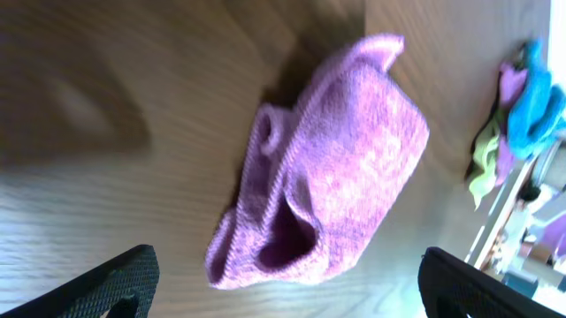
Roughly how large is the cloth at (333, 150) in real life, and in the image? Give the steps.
Real size ≈ 13.4 cm
Endpoints: (287, 280), (375, 35)
Size in pixels = √((375 − 287)² + (280 − 35)²) = 260 px
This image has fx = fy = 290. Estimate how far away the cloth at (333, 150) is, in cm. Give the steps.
Depth = focal length × real size / size in pixels = 290 × 13.4 / 260 = 14.9 cm
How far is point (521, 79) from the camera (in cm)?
42.2
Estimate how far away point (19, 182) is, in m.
0.10
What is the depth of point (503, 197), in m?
1.03
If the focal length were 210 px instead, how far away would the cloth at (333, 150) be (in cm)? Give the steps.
Depth = focal length × real size / size in pixels = 210 × 13.4 / 260 = 10.8 cm
